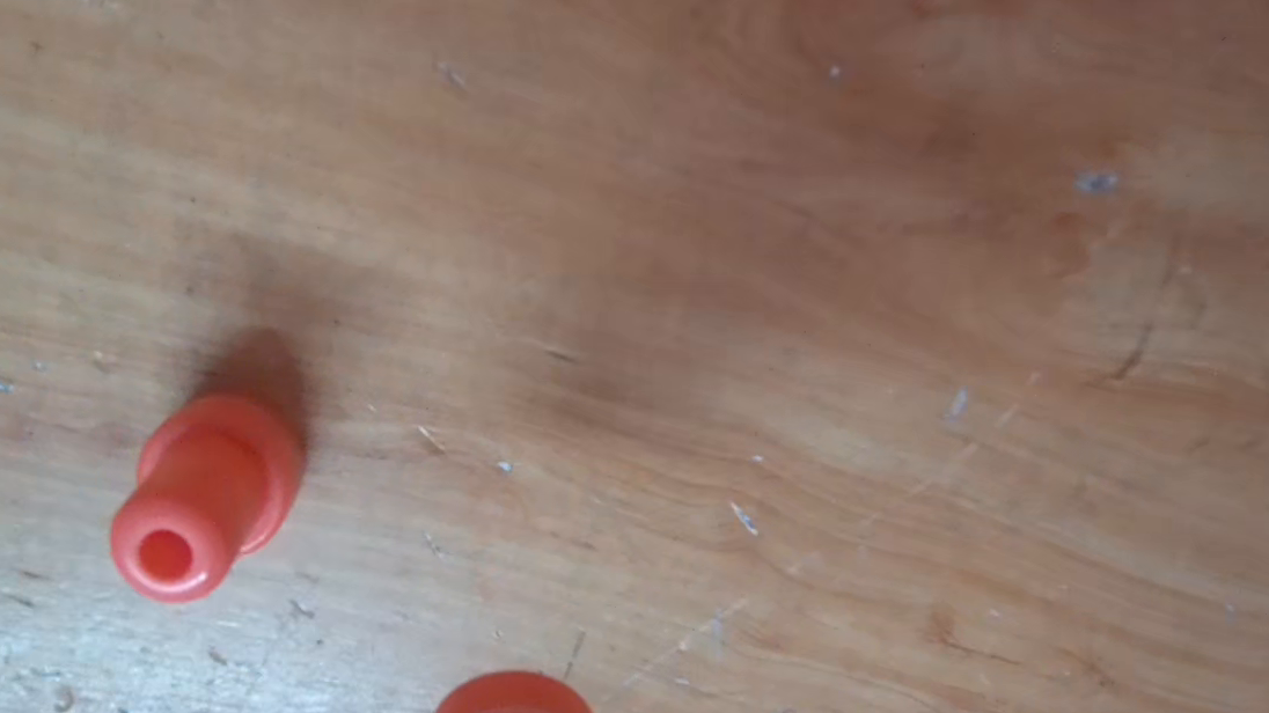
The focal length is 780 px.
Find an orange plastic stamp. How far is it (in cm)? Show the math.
Location: (221, 461)
Edge pixels: (124, 574), (280, 418)
Size in pixels = sqrt((280 - 124)^2 + (574 - 418)^2) = 221 px
Actual size ≈ 3.7 cm
Depth = focal length * actual size / size in pixels = 780 * 3.7 / 221 = 13.1 cm
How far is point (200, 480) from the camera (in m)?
0.12
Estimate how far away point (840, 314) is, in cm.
14.9
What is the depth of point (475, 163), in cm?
13.6
